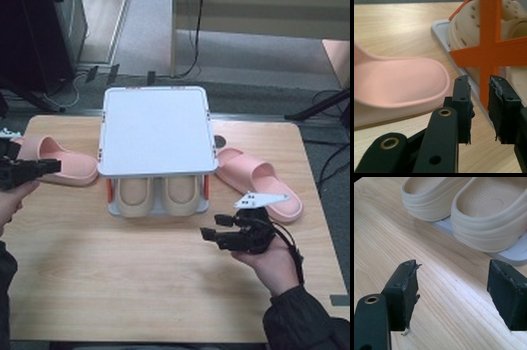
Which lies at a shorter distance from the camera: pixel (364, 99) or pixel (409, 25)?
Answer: pixel (364, 99)
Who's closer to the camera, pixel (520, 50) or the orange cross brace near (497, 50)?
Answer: pixel (520, 50)
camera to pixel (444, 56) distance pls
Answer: 30.3 centimeters
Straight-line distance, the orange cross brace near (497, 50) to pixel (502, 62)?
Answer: 1.6 centimeters
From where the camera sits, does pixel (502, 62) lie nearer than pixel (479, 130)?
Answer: yes
